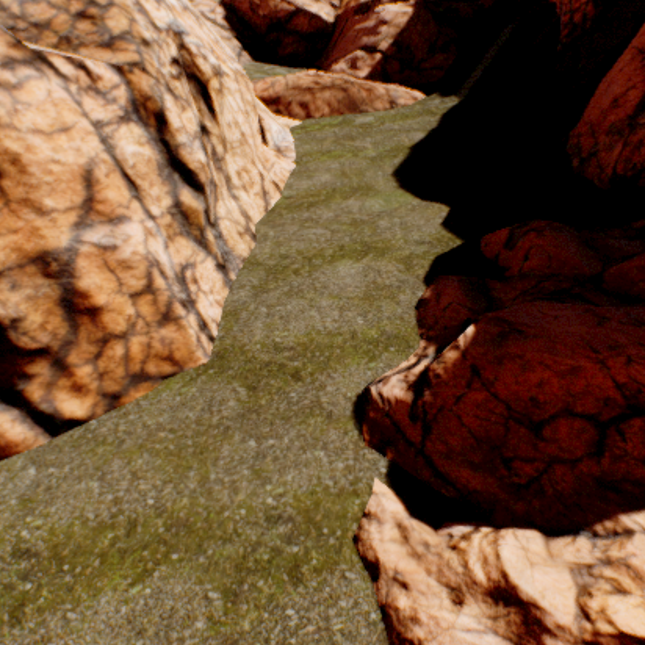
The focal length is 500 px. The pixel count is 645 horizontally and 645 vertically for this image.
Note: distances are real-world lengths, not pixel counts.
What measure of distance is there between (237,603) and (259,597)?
9.2 inches

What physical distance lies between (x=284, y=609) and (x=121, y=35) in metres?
9.65

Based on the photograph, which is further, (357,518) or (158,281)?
(158,281)

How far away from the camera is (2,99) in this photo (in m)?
7.54

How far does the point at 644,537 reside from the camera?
517cm

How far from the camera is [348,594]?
546 centimetres

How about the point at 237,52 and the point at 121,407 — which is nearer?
the point at 121,407

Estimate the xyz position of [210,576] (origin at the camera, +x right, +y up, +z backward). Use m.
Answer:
(-1.22, -2.82, -5.84)

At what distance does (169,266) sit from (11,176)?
2508 mm

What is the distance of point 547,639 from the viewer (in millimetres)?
4562

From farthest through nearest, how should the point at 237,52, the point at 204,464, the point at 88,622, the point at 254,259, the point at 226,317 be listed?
the point at 237,52 → the point at 254,259 → the point at 226,317 → the point at 204,464 → the point at 88,622

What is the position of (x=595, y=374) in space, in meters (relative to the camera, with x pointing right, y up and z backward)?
(3.35, -0.63, -5.89)

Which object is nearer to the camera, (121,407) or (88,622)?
(88,622)

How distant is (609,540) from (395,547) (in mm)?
2321

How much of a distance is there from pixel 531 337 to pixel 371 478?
2746mm

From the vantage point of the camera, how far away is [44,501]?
6911mm

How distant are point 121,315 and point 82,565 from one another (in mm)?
3572

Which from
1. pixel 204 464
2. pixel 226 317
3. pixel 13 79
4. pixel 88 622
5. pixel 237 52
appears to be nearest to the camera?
pixel 88 622

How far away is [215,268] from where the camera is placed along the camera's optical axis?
10053 mm

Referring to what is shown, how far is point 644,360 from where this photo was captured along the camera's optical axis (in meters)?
5.77

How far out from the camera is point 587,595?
477cm

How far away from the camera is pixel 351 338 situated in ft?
28.2

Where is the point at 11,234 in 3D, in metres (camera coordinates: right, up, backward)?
(-4.35, 1.27, -7.45)
